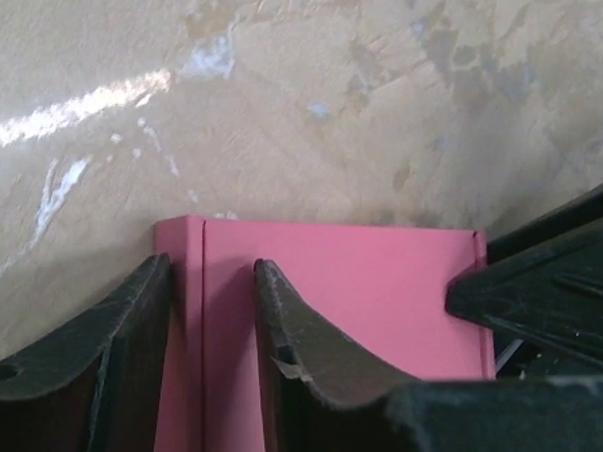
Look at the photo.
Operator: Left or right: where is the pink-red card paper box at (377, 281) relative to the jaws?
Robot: Right.
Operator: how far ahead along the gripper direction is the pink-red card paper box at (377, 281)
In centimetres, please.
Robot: Approx. 1.1 centimetres.
